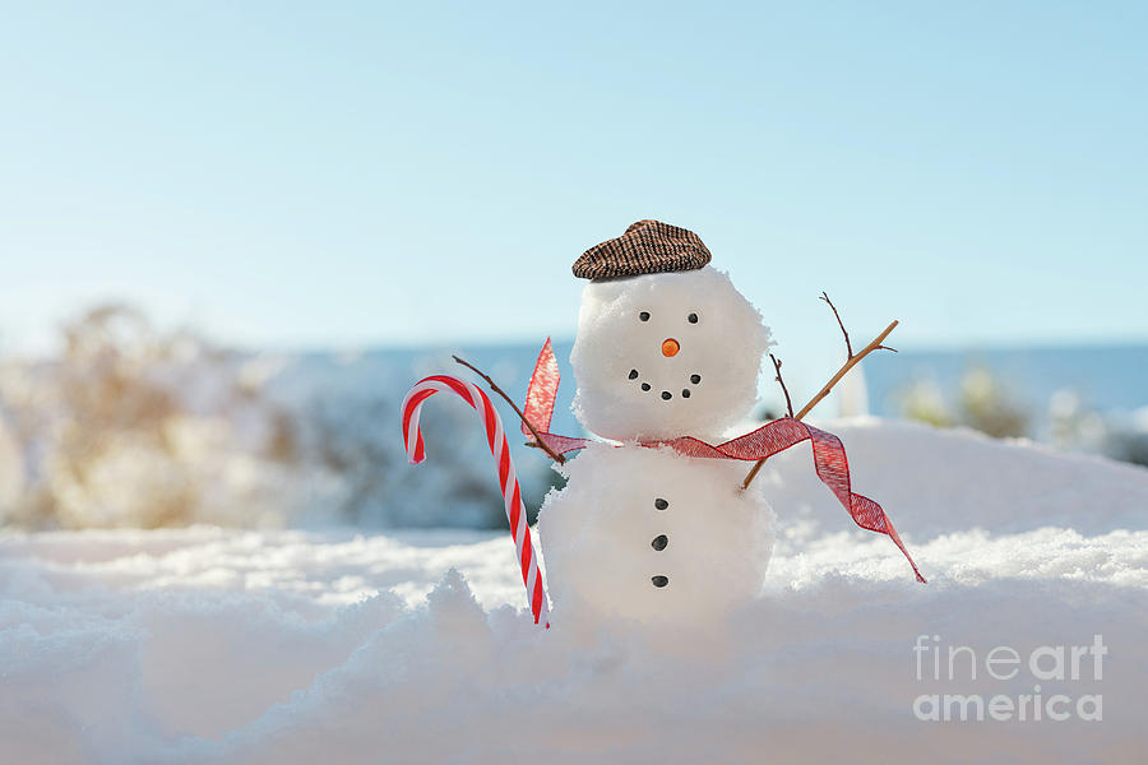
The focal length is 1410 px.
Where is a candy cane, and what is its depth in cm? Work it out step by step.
Pixel: (505, 472)
Edge pixels: (429, 378), (549, 625)
Size in pixels = sqrt((549 - 429)^2 + (625 - 378)^2) = 275 px
Actual size ≈ 14.3 cm
Depth = focal length * actual size / size in pixels = 1410 * 14.3 / 275 = 73.3 cm
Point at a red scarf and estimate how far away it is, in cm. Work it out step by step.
Pixel: (728, 449)
Edge pixels: (529, 392), (916, 564)
Size in pixels = sqrt((916 - 529)^2 + (564 - 392)^2) = 424 px
Actual size ≈ 21.6 cm
Depth = focal length * actual size / size in pixels = 1410 * 21.6 / 424 = 71.8 cm
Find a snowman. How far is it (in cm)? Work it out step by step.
Pixel: (649, 400)
Edge pixels: (653, 619), (665, 225)
Size in pixels = sqrt((665 - 653)^2 + (619 - 225)^2) = 394 px
Actual size ≈ 20.0 cm
Depth = focal length * actual size / size in pixels = 1410 * 20.0 / 394 = 71.6 cm
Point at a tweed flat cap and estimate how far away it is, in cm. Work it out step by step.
Pixel: (643, 253)
Edge pixels: (574, 264), (703, 244)
Size in pixels = sqrt((703 - 574)^2 + (264 - 244)^2) = 131 px
Actual size ≈ 6.8 cm
Depth = focal length * actual size / size in pixels = 1410 * 6.8 / 131 = 73.2 cm
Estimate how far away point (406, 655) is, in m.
0.677
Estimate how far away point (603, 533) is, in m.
0.706
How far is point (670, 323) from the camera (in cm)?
71.2
